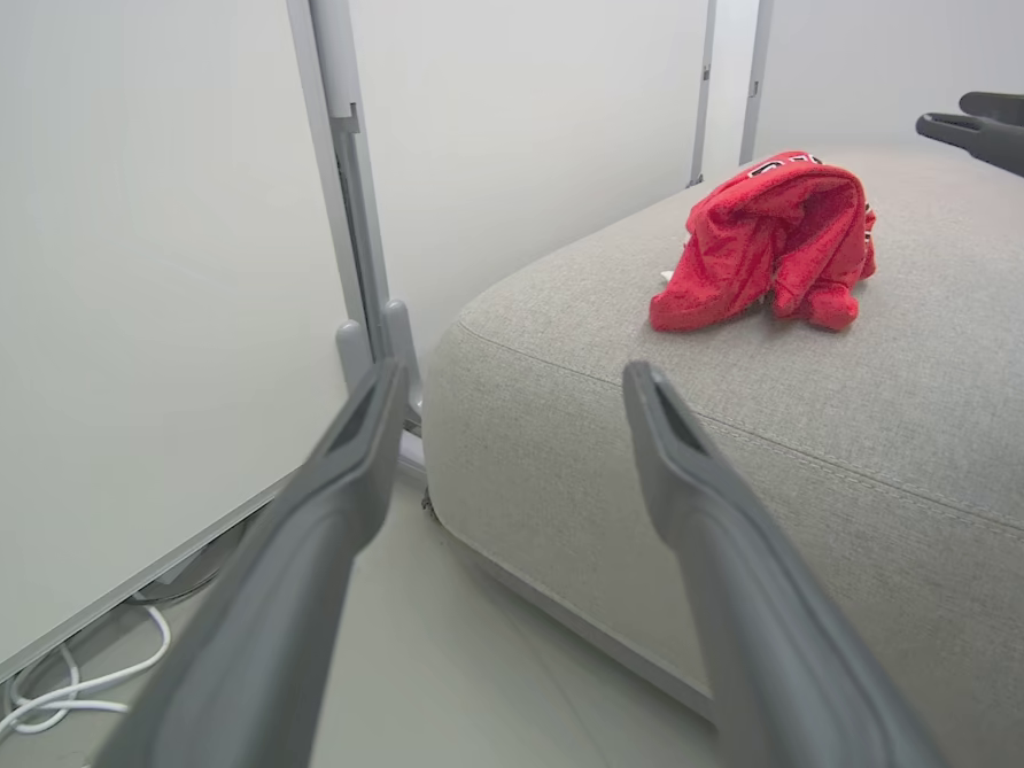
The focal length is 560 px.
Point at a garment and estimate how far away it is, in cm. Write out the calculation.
Pixel: (778, 226)
Edges: (689, 241), (870, 241)
Apparent size = 870 - 689 = 181 px
Actual size ≈ 12.2 cm
Distance = focal length × actual size / apparent size = 560 × 12.2 / 181 = 37.7 cm
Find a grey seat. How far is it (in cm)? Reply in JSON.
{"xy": [957, 439], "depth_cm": 30.5}
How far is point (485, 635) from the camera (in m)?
0.591
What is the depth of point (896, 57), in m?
1.120
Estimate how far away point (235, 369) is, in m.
0.615
